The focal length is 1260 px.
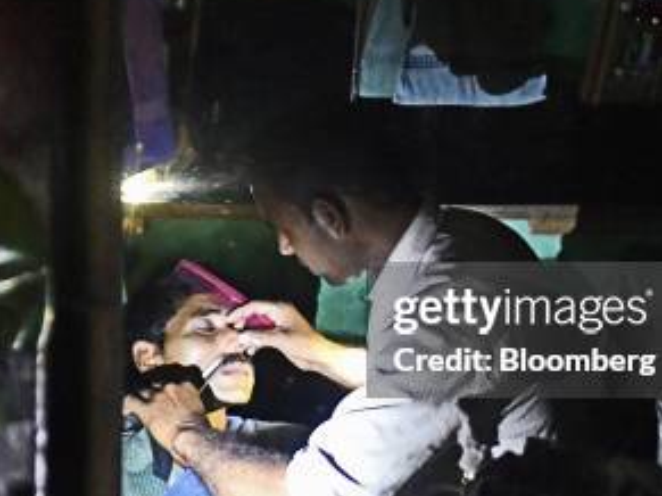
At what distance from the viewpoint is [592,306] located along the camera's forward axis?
99.7 inches

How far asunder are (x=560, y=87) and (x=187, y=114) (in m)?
0.93

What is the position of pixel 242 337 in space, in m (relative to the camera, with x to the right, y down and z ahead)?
(-0.23, 0.23, 3.23)

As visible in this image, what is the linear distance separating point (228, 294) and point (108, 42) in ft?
6.34

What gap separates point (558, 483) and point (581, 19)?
5.92 feet

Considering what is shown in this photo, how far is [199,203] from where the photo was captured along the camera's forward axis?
10.2 feet

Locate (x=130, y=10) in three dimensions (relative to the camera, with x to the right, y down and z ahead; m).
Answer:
(-0.35, -0.42, 2.17)

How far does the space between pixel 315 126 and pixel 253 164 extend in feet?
0.58

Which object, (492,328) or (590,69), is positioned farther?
(590,69)

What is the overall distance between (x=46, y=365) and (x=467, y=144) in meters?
2.00

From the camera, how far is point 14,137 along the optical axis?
1.32 metres

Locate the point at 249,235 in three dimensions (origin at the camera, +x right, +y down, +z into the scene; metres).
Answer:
(-0.21, -0.03, 3.20)

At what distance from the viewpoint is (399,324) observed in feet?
9.01

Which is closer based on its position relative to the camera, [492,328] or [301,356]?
[492,328]

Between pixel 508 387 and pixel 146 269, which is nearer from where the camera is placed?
pixel 508 387

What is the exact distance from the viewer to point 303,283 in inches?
128

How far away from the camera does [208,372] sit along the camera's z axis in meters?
3.22

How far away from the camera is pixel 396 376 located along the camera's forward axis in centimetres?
287

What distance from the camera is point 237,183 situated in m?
3.06

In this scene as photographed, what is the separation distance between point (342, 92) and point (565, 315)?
0.82 metres

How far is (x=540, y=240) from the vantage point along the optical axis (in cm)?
336
